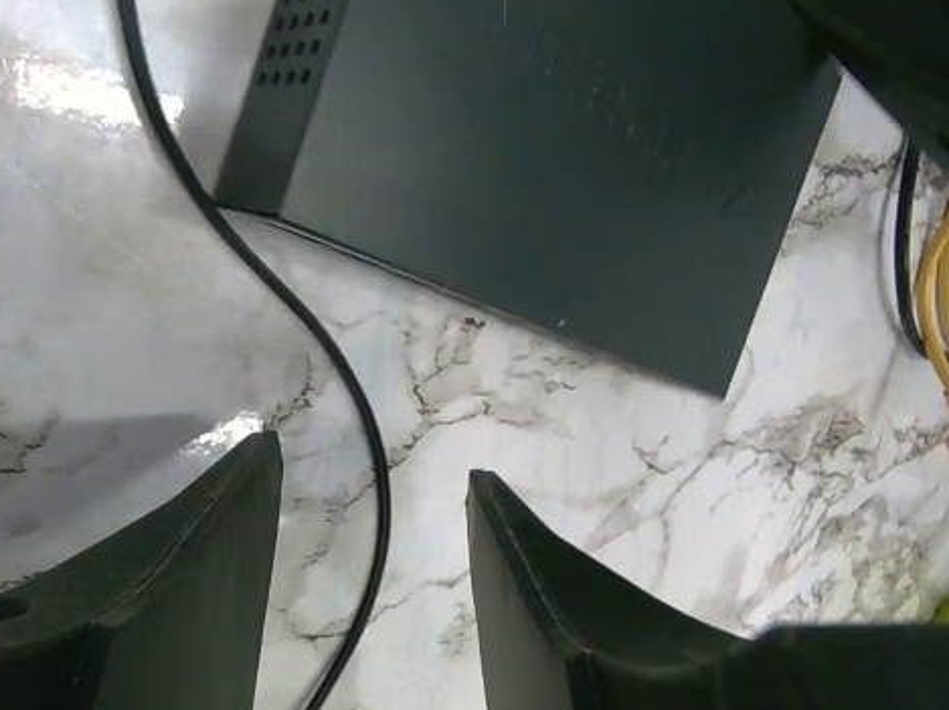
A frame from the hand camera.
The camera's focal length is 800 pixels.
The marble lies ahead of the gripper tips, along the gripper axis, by 0.9 centimeters.
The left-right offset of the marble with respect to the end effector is 5.9 centimeters to the left.
